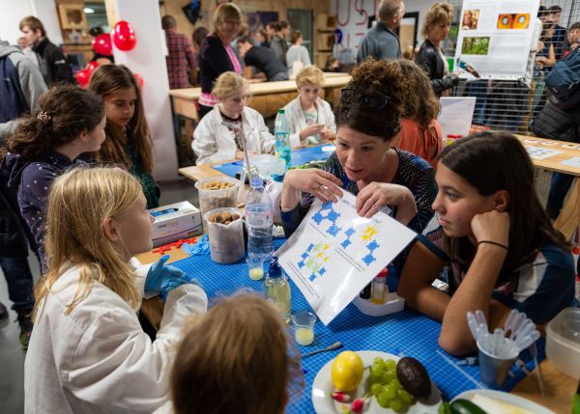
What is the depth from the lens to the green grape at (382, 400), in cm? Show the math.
Opposite edges: (378, 393), (388, 406)
Physical span across the view ≈ 3.6 cm
Span in the image = √((388 - 378)² + (406 - 393)²) = 16 px
Focal length ≈ 390 px
Depth = focal length × physical span / span in the image = 390 × 3.6 / 16 = 87.8 cm
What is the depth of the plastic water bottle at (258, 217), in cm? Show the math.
Opposite edges: (258, 174), (259, 257)
Physical span across the view ≈ 32.6 cm
Span in the image = √((259 - 258)² + (257 - 174)²) = 83 px
Depth = focal length × physical span / span in the image = 390 × 32.6 / 83 = 153.2 cm
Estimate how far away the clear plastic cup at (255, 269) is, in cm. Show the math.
Opposite edges: (255, 256), (255, 280)
Physical span across the view ≈ 8.9 cm
Span in the image = 280 - 256 = 24 px
Depth = focal length × physical span / span in the image = 390 × 8.9 / 24 = 144.6 cm
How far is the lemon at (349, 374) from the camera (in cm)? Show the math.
Opposite edges: (347, 350), (347, 393)
Physical span across the view ≈ 9.7 cm
Span in the image = 393 - 350 = 43 px
Depth = focal length × physical span / span in the image = 390 × 9.7 / 43 = 88.0 cm
